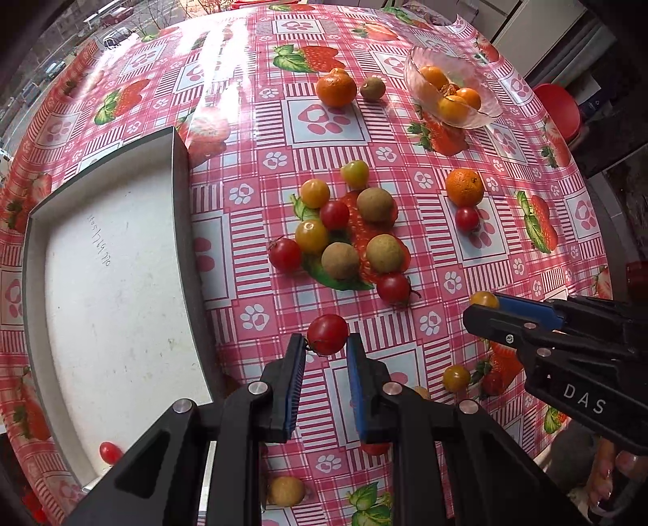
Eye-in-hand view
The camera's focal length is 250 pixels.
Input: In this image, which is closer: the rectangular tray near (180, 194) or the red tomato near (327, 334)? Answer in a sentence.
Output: Of the rectangular tray near (180, 194) and the red tomato near (327, 334), the one in front from the camera's view is the red tomato.
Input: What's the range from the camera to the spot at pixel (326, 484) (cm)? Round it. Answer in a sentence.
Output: The spot at pixel (326, 484) lies at roughly 15 cm from the camera.
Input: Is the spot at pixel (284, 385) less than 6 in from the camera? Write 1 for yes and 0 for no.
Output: 1
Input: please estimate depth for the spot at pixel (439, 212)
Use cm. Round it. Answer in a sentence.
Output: From the lens, the spot at pixel (439, 212) is about 19 cm away.
